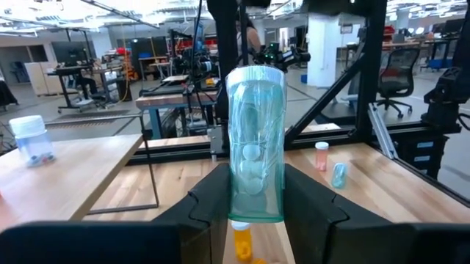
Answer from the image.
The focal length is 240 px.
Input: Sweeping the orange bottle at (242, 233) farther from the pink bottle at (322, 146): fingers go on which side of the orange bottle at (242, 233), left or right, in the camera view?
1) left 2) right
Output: 2
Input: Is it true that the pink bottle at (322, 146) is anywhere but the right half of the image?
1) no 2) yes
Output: 1
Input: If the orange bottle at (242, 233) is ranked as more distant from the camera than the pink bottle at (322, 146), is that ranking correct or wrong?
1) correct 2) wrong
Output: 2
